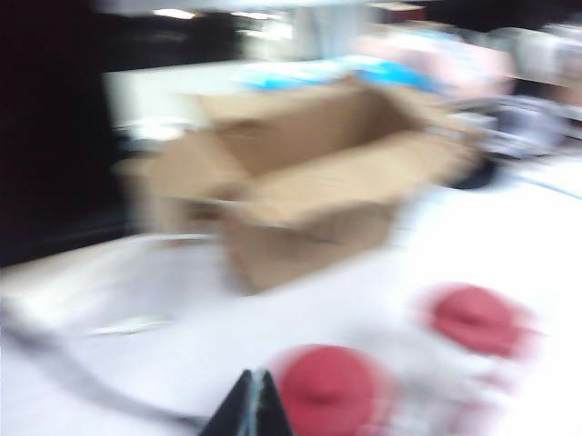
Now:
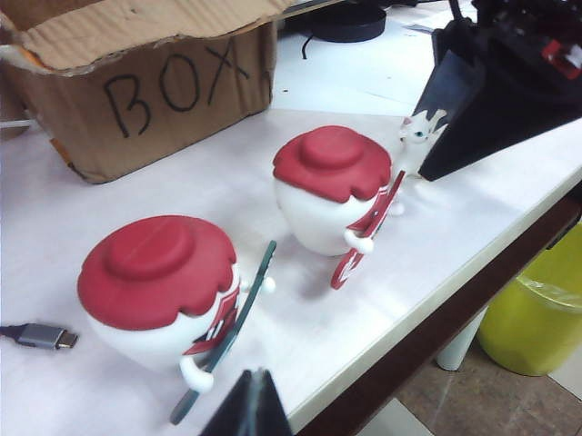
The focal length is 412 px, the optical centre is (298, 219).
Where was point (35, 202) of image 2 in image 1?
[216, 303]
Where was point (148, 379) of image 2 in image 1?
out of view
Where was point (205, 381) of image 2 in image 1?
out of view
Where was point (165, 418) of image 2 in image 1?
out of view
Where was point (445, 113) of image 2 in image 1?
out of view
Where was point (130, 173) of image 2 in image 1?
[291, 290]
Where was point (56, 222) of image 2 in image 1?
[233, 324]
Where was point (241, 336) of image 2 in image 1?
out of view
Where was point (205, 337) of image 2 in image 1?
out of view
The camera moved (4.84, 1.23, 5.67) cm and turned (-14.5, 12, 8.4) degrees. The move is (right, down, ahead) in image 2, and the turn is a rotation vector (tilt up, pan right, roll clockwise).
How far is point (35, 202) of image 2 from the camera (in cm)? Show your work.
Match in image 1: (216, 303)
Lens distortion: small
Corrected for the turn = (216, 303) rotated by (14.5, -12, -8.4) degrees = (130, 218)
Shift in x = 130 - 35 = 95 px
Pixels from centre = 130 - 298 = -168 px
Depth = (focal length × move right - pixels from centre × move ahead) / shift = (412 × 4.84 - (-168) × 5.67) / 95 = (1994.08 - (-952.56)) / 95 = 2946.64 / 95 = 31.0 cm
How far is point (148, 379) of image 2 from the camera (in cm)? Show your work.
Match in image 1: out of view, so can't triangulate
Depth by eye ≈ 20.5 cm
